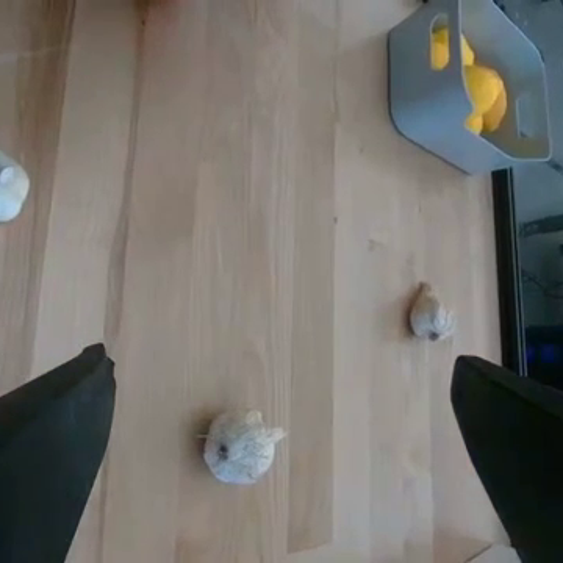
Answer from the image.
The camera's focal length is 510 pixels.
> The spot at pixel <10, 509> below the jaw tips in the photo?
Yes.
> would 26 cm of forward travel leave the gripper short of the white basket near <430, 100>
Yes.
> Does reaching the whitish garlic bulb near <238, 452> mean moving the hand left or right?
Hmm, left.
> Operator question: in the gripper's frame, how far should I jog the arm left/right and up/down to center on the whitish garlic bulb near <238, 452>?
It's 1.4 cm to the left and 13.8 cm down in the gripper's frame.
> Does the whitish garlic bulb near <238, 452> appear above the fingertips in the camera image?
No.
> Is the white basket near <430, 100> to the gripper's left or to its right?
It's right for the white basket near <430, 100>.
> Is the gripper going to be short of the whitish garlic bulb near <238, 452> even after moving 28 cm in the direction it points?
No.
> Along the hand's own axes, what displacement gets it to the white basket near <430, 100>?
In the gripper's frame, the offset from the fingertips to the white basket near <430, 100> is 16.3 cm to the right, 5.2 cm up and 40.8 cm forward.
